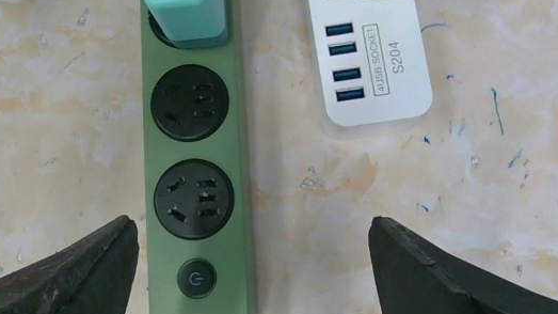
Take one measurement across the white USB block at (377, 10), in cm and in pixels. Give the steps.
Actual size: about 4.8 cm
Edges: (311, 20), (415, 5)
Size in the image = sqrt((415 - 311)^2 + (20 - 5)^2) = 105 px
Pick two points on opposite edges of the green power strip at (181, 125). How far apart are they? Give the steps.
Actual size: about 4.7 cm
Edges: (144, 127), (245, 122)
Size in the image = sqrt((245 - 144)^2 + (127 - 122)^2) = 101 px
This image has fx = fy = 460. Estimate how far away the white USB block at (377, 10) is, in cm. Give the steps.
Distance from the camera = focal length * actual size / size in the image = 460 * 4.8 / 105 = 21.0 cm
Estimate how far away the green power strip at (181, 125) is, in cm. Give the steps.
Distance from the camera = focal length * actual size / size in the image = 460 * 4.7 / 101 = 21.4 cm
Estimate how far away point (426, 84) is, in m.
0.207
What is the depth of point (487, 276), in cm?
9.7
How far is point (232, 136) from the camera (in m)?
0.212
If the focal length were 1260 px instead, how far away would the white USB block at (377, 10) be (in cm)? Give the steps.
Distance from the camera = focal length * actual size / size in the image = 1260 * 4.8 / 105 = 57.6 cm
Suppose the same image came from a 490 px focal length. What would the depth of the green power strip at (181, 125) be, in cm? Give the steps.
Distance from the camera = focal length * actual size / size in the image = 490 * 4.7 / 101 = 22.8 cm
